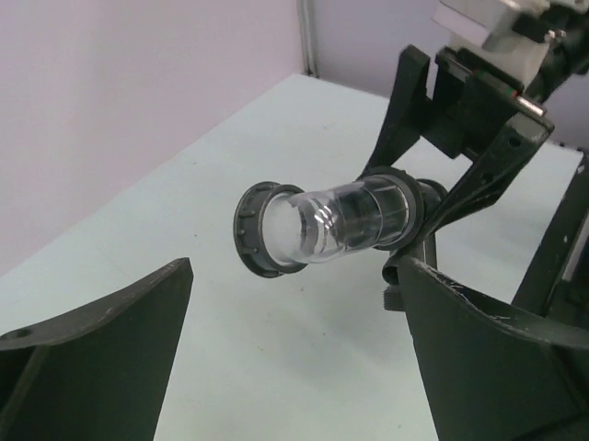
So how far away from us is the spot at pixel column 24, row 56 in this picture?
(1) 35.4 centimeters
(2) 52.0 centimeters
2
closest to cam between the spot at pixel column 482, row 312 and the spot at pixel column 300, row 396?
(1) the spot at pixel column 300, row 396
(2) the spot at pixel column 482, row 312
2
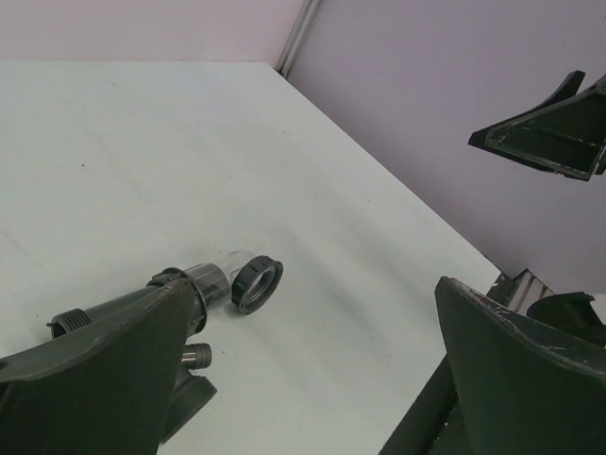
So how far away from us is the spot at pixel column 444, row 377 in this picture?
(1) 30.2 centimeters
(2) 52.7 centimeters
2
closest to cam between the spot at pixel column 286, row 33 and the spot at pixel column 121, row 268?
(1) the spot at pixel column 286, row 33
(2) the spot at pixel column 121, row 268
2
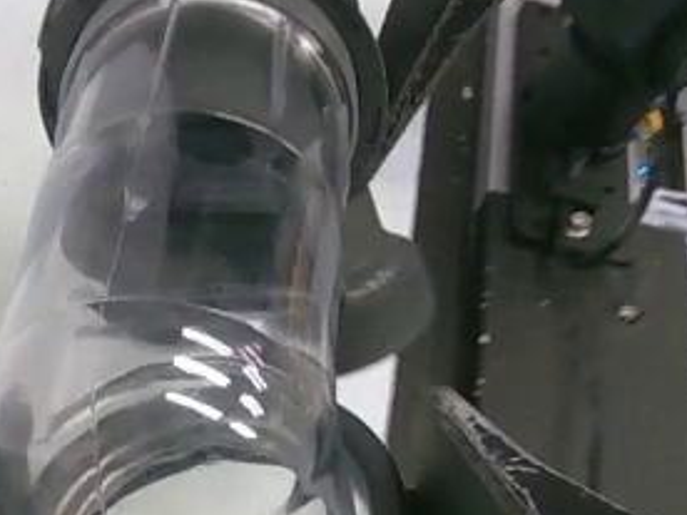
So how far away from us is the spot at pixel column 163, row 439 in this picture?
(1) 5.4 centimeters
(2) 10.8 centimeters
2
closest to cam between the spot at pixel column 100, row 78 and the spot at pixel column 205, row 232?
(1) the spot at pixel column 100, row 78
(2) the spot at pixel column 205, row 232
2
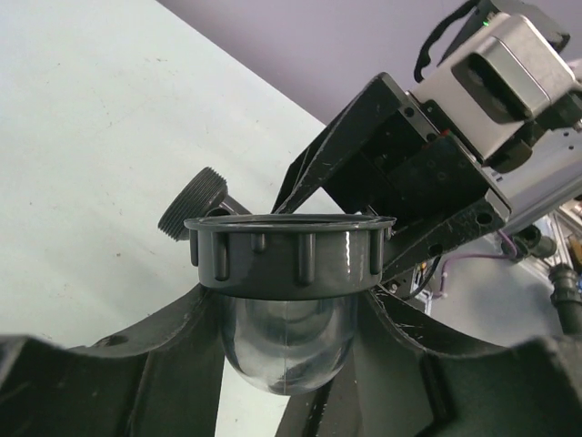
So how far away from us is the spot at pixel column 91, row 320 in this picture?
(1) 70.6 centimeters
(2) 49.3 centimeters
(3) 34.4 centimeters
3
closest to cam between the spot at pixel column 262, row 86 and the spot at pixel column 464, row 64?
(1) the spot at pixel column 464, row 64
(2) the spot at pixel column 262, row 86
1
